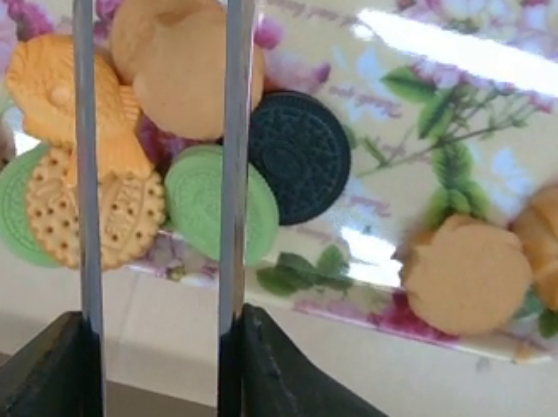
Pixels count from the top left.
Given the fingertips' 20 cm straight-line range, does the round orange cookie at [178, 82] lie out of range? (Y/N)
N
To back off from the floral tray at [490, 69], should the gripper slide right or left?
Left
